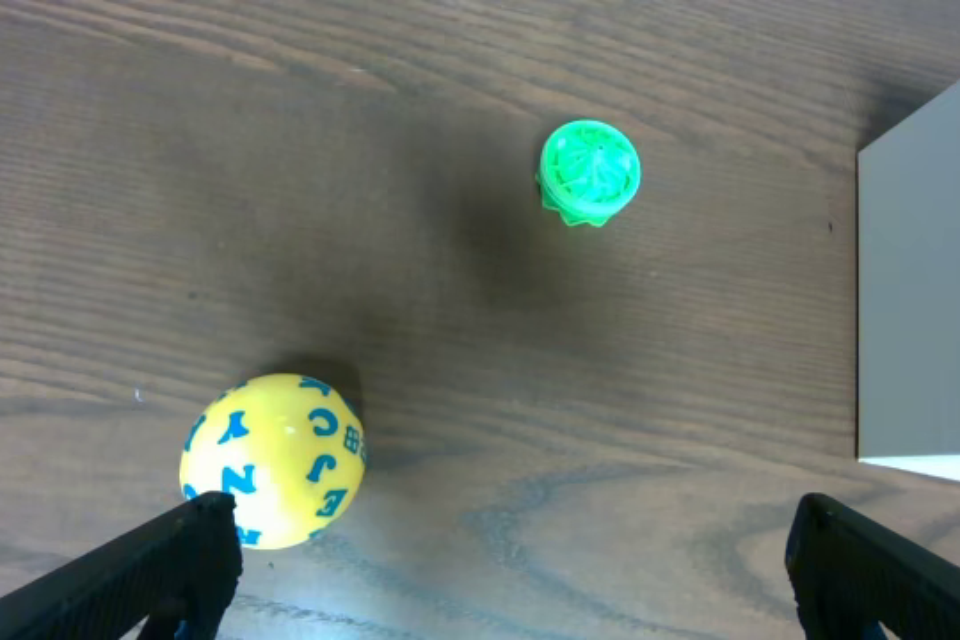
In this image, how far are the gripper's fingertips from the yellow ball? 128 millimeters
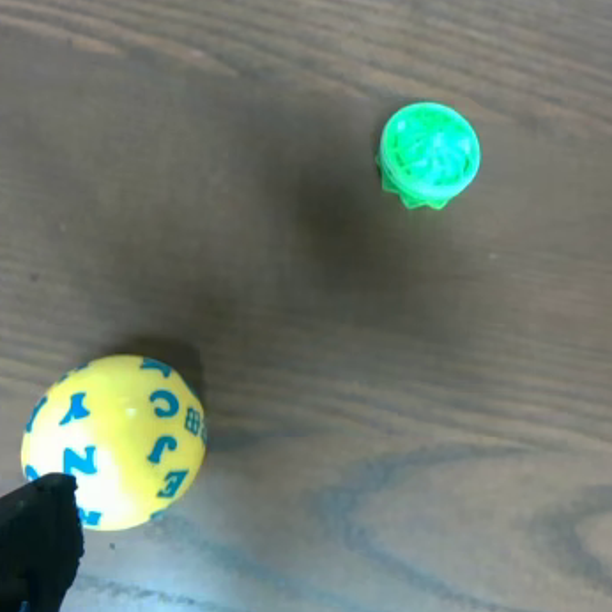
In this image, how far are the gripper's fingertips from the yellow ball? 128 millimeters
